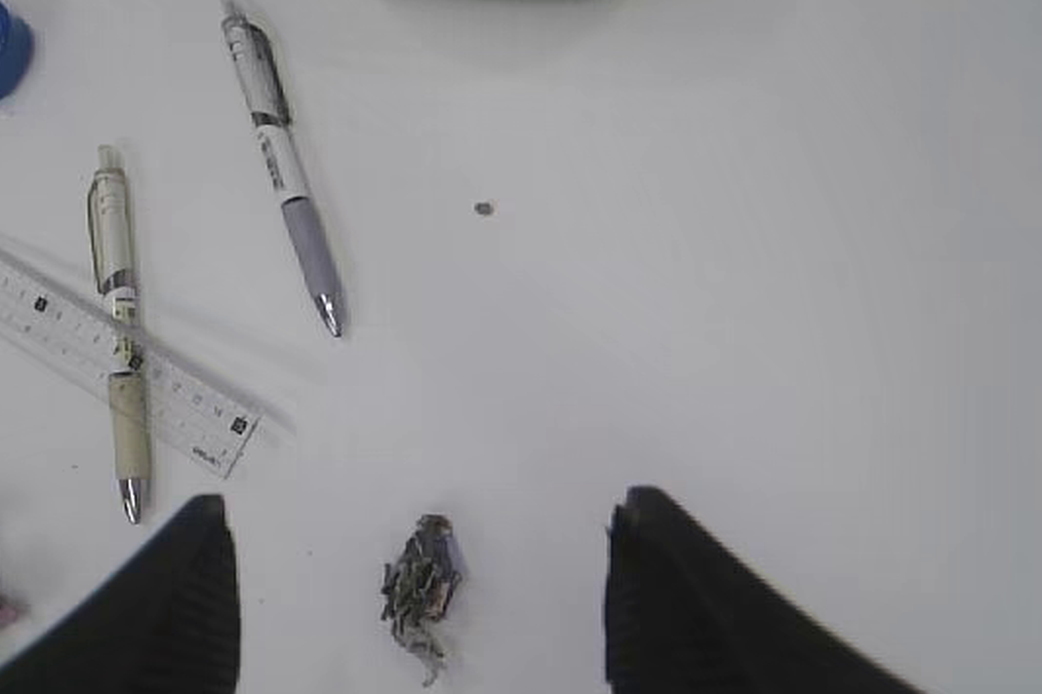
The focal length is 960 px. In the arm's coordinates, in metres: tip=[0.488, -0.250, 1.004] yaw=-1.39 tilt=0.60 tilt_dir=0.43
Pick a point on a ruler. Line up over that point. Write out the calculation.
Ruler: at (2, 295)
Going straight down, the gripper lands at: (510, 483)
Gap right in the picture ≈ -0.199 m
Gap up in the picture ≈ 0.075 m
Picture right, in the arm's axes = (cos(yaw), sin(yaw)) = (cos(-1.39), sin(-1.39)) = (0.180, -0.984)
Picture up, in the arm's axes = (-sin(yaw), cos(yaw)) = (0.984, 0.180)
Move = gap right * picture right + gap up * picture up = -0.199 * (0.180, -0.984) + 0.075 * (0.984, 0.180) = (0.038, 0.209) m
New position = tip + move = (0.488, -0.250) + (0.038, 0.209) = (0.526, -0.041) m
Distance to move = sqrt(0.038^2 + 0.209^2) = 0.212 m
Lined up already (within 0.02 m)? 0.212 >= 0.02, so no
